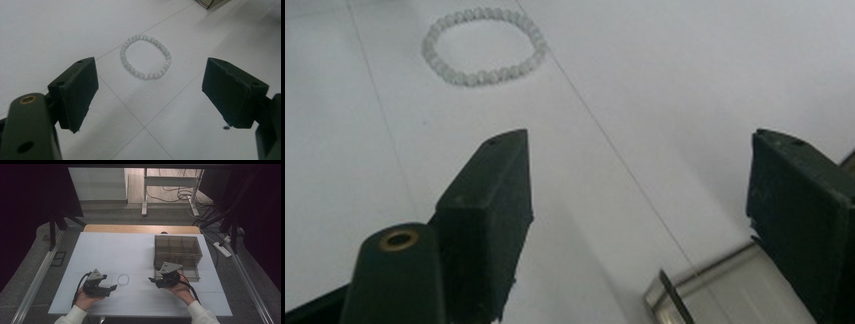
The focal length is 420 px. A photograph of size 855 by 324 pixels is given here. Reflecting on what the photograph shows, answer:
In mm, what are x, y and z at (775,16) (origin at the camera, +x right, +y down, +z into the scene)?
(142, -101, 273)

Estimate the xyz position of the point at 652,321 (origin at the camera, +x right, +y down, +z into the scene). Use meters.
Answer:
(0.031, 0.060, 0.160)

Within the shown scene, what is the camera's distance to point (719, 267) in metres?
0.173

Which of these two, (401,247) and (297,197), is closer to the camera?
(401,247)

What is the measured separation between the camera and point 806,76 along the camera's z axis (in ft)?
0.794

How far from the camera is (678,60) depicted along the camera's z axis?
24.1 centimetres

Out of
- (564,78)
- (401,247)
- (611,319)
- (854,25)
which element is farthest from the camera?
(854,25)

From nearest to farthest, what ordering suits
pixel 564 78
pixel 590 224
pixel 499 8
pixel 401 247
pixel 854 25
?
pixel 401 247 → pixel 590 224 → pixel 564 78 → pixel 499 8 → pixel 854 25

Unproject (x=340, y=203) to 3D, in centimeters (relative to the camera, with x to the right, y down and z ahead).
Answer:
(-9.3, 1.7, 17.9)

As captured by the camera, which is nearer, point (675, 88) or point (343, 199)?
point (343, 199)

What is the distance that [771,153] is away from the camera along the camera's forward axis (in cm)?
8.4

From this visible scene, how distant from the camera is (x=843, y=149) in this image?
21.2 cm

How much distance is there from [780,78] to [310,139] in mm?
249

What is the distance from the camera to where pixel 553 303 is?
0.531 ft

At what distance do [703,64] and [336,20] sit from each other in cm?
21.1

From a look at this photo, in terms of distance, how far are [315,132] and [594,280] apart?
14.1 centimetres

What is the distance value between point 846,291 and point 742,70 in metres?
0.196

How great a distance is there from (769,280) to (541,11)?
0.639ft

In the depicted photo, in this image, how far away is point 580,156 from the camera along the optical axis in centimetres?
19.9

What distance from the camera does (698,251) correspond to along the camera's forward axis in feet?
0.578

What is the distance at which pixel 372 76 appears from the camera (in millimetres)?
218

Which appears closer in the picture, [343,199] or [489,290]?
[489,290]

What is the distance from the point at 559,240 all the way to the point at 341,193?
0.092 metres
